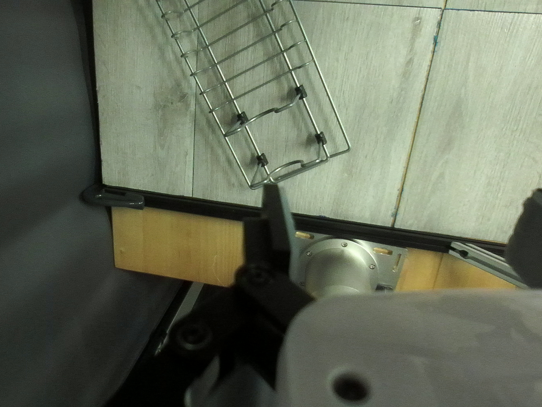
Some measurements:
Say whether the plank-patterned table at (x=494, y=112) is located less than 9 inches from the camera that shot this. No.
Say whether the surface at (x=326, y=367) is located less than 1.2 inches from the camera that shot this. No.
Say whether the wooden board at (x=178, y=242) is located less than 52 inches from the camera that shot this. Yes.
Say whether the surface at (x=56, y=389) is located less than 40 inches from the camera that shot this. Yes.
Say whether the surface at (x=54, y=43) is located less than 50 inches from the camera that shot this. Yes.
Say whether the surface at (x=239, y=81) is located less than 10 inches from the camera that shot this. No.
